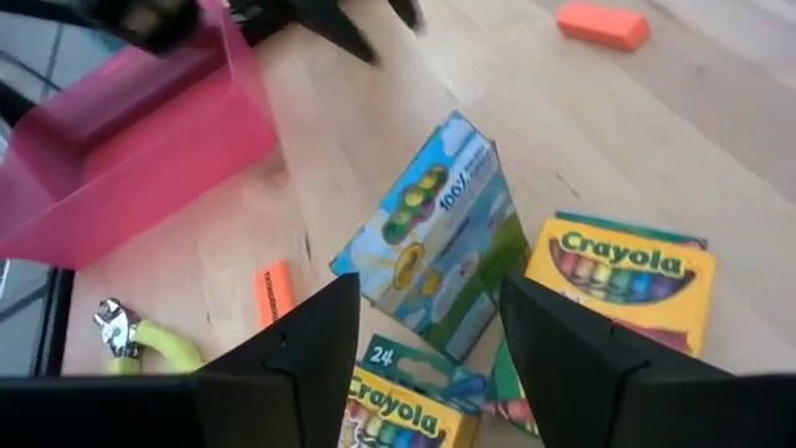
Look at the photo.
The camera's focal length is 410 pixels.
Gripper fingertips to the orange Ticonderoga eraser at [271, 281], straight line: at most 50 centimeters? Return JSON.
=> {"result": true}
Compared to the yellow crayon box at [639, 279], does the orange Ticonderoga eraser lie to the left or the right in this wrist-camera image? Return JSON.
=> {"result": "left"}
With respect to the camera, is the orange Ticonderoga eraser moved farther or closer when it's brought to the yellow crayon box at [639, 279]? Return JSON.
=> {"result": "closer"}
